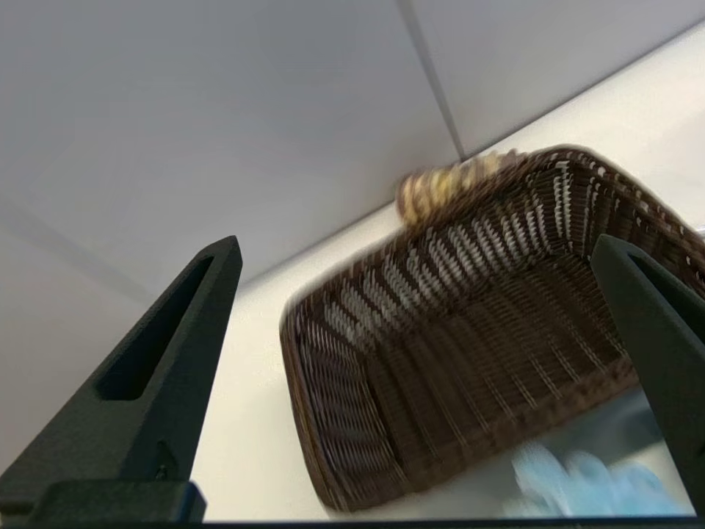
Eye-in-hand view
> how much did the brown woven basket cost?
Can't tell its price from the photo.
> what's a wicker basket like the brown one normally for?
Storing or carrying small items
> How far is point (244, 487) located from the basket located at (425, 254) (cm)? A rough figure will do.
28 centimeters.
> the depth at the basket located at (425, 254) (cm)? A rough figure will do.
42 centimeters.
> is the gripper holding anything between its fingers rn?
No, the fingers are wide apart and nothing is gripped between them.
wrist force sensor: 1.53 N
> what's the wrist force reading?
1.53 N
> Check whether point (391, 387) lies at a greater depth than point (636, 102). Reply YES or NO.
NO.
